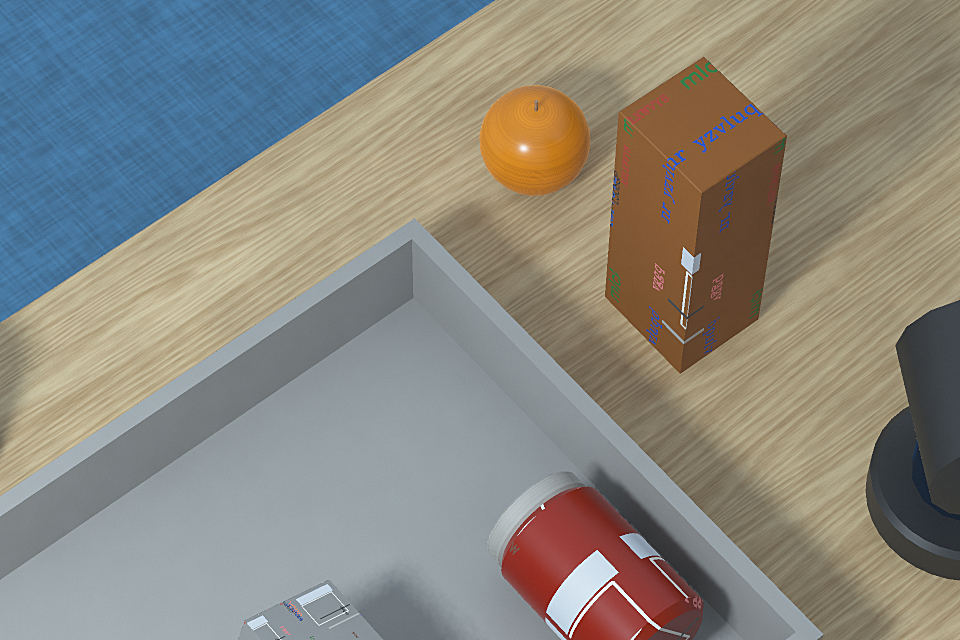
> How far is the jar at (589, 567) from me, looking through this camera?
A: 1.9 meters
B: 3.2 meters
A
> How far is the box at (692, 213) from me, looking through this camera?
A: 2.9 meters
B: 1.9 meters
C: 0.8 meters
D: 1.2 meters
B
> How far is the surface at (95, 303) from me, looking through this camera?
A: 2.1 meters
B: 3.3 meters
A
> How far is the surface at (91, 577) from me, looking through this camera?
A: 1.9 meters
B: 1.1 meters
A
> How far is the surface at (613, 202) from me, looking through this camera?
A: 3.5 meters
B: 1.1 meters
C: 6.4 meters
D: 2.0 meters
D
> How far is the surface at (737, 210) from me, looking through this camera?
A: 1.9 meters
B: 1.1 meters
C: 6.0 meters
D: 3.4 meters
A
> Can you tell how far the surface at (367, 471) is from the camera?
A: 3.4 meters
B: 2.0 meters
B
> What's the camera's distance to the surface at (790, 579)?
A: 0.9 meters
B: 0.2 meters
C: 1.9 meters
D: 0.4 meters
C
